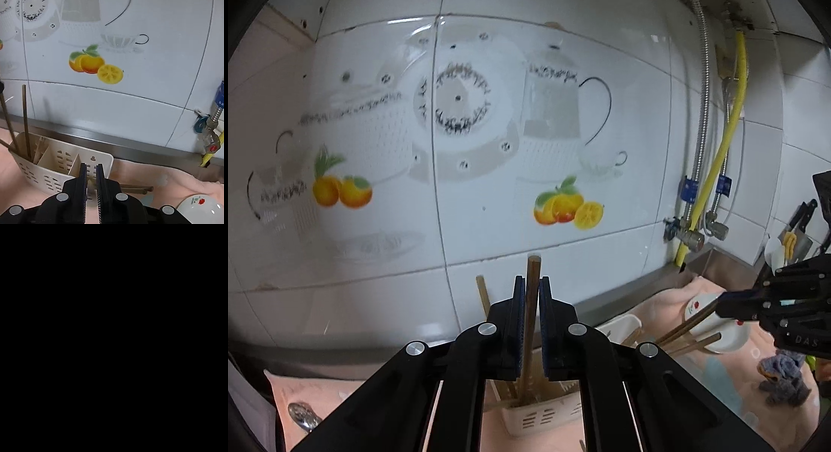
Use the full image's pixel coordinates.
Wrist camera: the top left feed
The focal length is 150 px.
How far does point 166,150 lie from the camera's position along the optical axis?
330 millimetres

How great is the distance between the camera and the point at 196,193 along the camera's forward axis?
1.058 feet

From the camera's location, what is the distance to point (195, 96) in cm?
25.8

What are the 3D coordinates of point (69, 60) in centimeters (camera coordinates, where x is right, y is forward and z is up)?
(-7.5, 25.8, 9.5)

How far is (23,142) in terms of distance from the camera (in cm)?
27.1

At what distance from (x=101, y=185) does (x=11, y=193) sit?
0.345 meters

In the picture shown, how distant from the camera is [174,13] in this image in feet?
0.611

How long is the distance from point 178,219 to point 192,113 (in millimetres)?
267

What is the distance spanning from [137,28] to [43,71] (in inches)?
7.68

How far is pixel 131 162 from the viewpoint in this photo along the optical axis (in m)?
0.337

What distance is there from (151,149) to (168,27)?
0.251m

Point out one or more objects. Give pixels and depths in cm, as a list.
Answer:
- caddy (51,162): 29.1 cm
- plate (205,218): 27.5 cm

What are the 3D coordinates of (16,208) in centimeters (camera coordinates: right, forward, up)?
(-4.5, 5.1, -4.6)

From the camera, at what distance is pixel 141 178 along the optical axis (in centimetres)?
35.6

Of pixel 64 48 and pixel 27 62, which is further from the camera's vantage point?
pixel 27 62

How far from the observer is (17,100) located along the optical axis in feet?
1.067

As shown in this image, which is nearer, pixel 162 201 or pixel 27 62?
pixel 27 62

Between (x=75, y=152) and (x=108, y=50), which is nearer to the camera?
(x=108, y=50)
